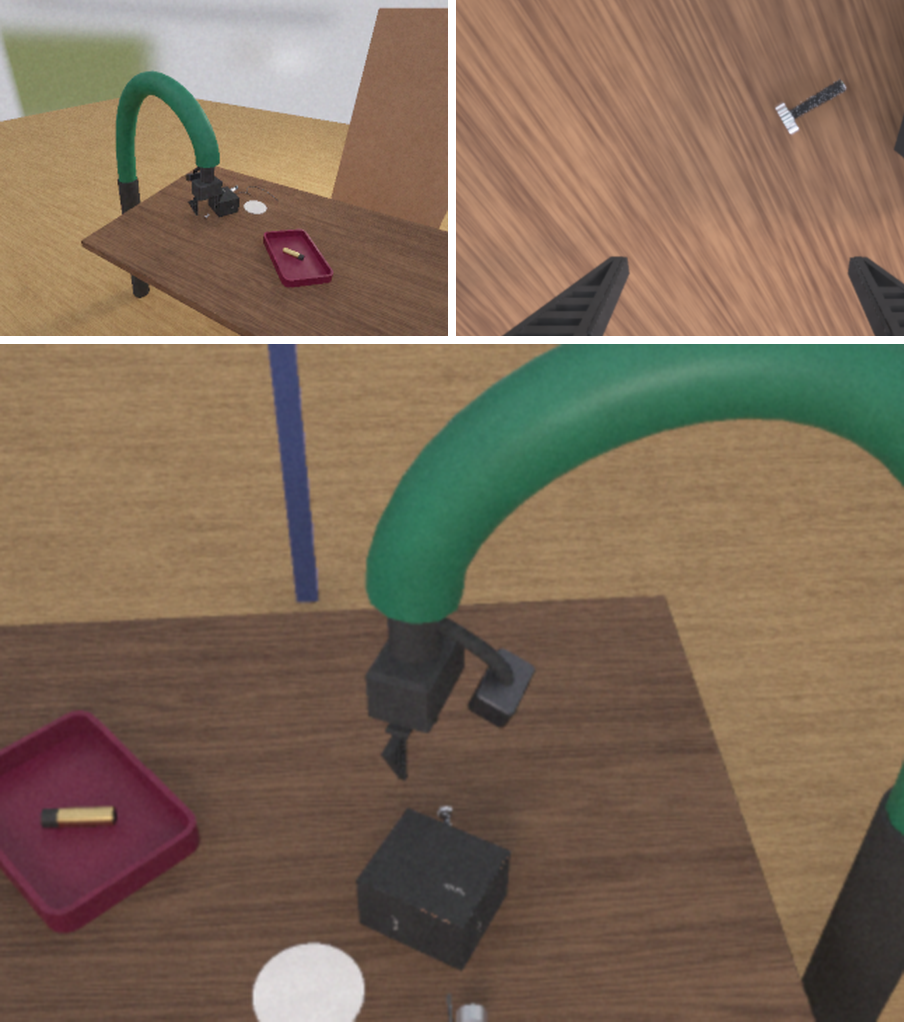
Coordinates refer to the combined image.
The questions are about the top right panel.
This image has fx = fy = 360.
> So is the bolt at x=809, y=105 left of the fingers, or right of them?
Right
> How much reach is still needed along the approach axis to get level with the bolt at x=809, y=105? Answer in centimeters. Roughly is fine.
5cm
